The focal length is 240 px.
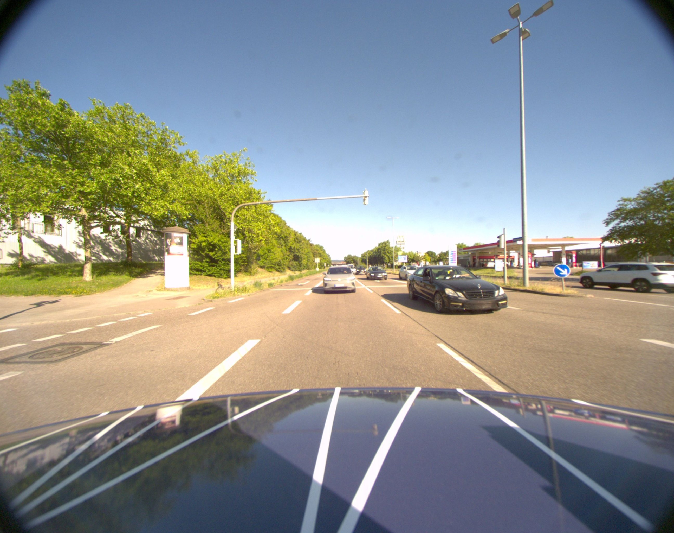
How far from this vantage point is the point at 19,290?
1384cm

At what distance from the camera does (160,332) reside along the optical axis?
6.59m

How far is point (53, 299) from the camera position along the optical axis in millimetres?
12641

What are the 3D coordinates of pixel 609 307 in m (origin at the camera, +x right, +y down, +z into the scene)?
(9.38, 1.33, 8.19)

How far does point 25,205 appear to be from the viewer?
14.5 metres

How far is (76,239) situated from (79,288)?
2489 centimetres

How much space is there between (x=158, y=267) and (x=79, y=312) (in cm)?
2169

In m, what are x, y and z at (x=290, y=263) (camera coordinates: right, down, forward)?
(-10.85, -1.31, 53.73)

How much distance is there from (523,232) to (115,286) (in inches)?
1019

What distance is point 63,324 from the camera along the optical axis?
7839 mm

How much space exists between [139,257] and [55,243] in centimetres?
1228

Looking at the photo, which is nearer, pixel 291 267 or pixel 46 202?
pixel 46 202

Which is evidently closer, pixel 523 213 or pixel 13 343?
pixel 13 343

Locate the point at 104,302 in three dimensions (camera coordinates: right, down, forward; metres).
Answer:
(-11.76, 1.67, 11.92)

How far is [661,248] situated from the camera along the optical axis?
19.6 meters

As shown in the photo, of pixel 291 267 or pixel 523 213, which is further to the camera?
pixel 291 267

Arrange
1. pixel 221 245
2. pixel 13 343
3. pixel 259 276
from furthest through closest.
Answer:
pixel 259 276, pixel 221 245, pixel 13 343

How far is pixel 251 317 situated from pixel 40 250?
122 feet

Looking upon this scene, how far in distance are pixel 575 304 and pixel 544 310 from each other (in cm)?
228

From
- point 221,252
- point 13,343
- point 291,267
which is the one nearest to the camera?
point 13,343

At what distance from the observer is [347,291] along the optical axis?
51.5ft

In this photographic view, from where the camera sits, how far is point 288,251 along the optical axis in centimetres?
4191

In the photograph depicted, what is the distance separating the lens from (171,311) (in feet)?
32.4
